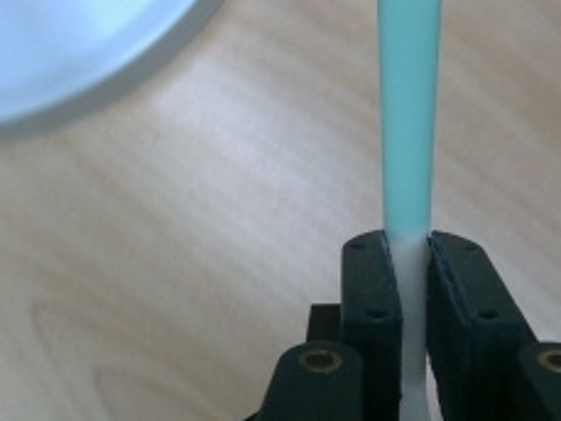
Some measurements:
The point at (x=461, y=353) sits 7 centimetres from the camera.
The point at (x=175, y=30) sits 18 centimetres from the camera.
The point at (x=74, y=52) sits 18 centimetres from the camera.
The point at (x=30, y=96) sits 18 centimetres from the camera.
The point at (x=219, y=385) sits 16 centimetres from the camera.
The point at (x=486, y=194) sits 17 centimetres from the camera.
